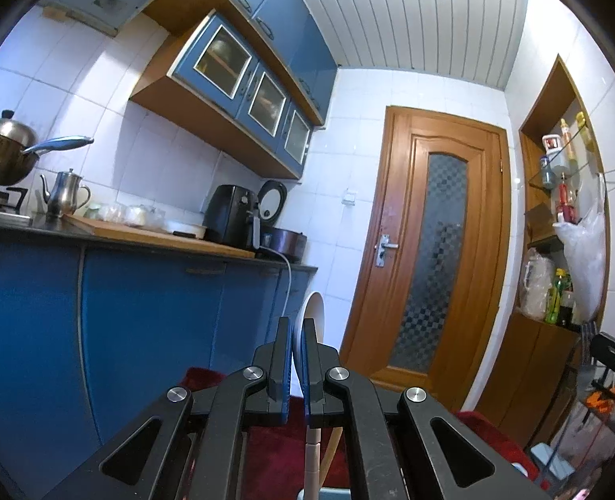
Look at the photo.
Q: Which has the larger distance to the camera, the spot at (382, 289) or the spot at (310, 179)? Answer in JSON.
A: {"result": "spot at (310, 179)"}
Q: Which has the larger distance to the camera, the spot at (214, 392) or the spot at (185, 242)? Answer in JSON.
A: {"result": "spot at (185, 242)"}
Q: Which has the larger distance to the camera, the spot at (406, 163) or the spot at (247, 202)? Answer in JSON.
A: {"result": "spot at (406, 163)"}
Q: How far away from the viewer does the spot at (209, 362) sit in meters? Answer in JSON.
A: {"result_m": 0.745}
